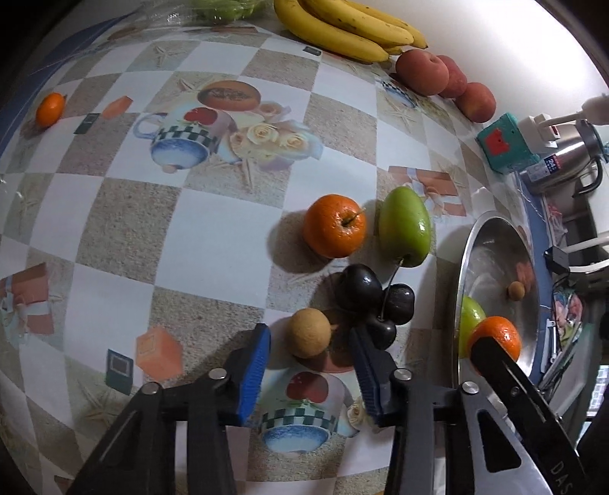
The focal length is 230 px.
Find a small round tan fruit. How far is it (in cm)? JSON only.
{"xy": [309, 332], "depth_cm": 11.3}
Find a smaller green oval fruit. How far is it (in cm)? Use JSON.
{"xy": [404, 224], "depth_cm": 13.3}
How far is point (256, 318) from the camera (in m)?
0.128
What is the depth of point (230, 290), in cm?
12.6
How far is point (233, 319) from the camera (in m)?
0.124
